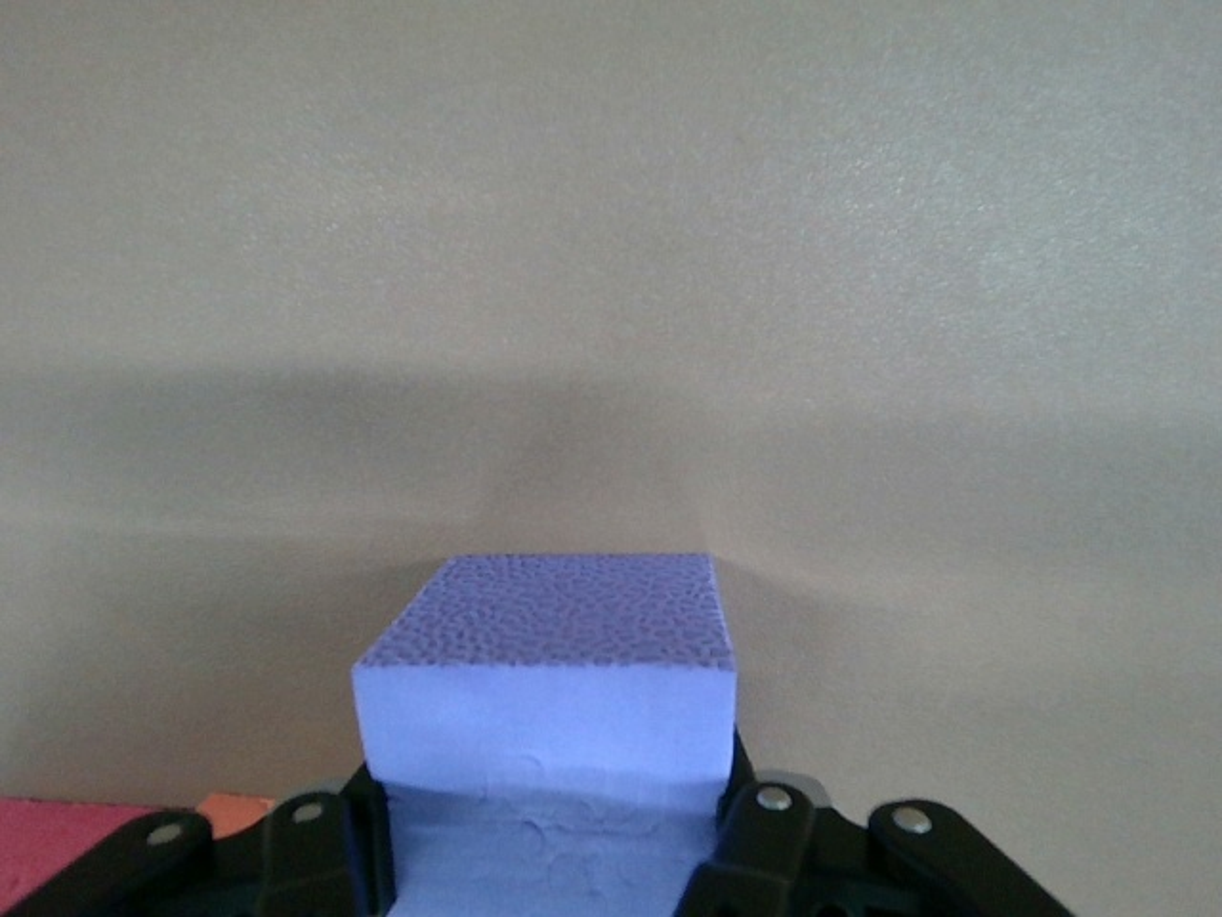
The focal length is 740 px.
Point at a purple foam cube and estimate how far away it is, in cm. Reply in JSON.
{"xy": [537, 673], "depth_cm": 11.1}
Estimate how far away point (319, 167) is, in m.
0.159
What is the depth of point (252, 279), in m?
0.165
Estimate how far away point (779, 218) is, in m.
0.155
